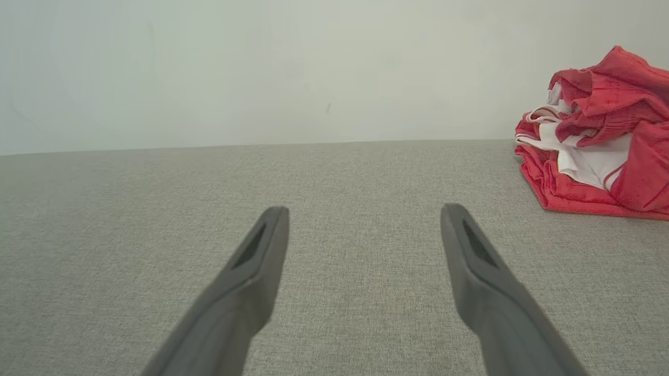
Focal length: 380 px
is pixel (72, 27) behind pixel (591, 224) depth-wise yes
Which of pixel (117, 218) or pixel (91, 283) is the shorter distance from the camera? pixel (91, 283)
Depth reading at pixel (352, 90)? 62.2 cm
depth from camera for pixel (594, 153) 30.5 cm
Distance of pixel (544, 256) from the lens? 24.5 cm
Measure pixel (72, 27) to pixel (91, 283), straight line. 57.1 cm
